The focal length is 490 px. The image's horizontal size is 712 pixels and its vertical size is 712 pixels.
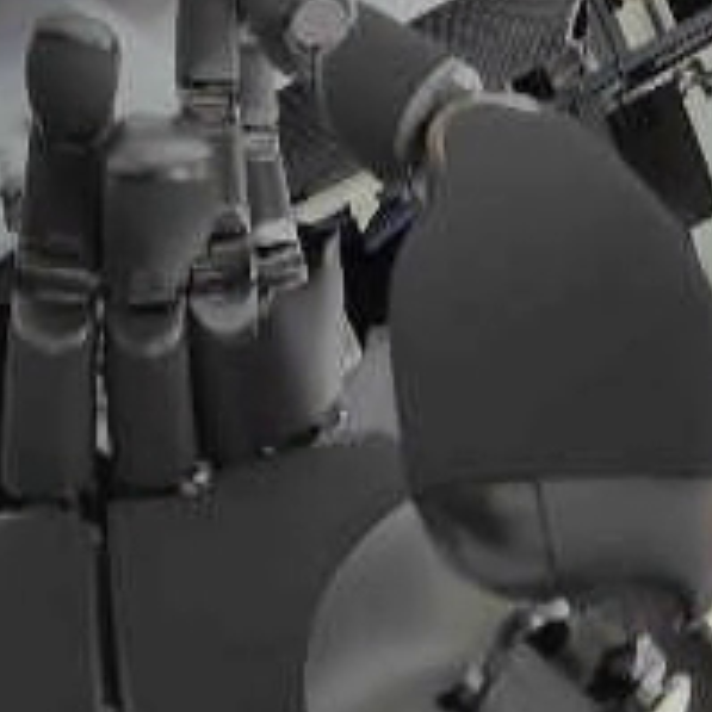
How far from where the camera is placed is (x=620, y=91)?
108.2 centimetres

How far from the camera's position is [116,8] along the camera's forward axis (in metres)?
0.109

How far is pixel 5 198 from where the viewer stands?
155 mm

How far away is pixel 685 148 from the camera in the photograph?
3.255ft

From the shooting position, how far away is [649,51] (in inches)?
36.85

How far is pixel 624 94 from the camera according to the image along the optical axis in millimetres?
1084

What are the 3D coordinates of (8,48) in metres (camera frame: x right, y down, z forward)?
(-0.100, -0.062, 0.102)

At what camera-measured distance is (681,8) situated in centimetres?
110.9

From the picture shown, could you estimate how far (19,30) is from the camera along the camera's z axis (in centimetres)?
9.8

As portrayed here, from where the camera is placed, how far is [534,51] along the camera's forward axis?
0.451m
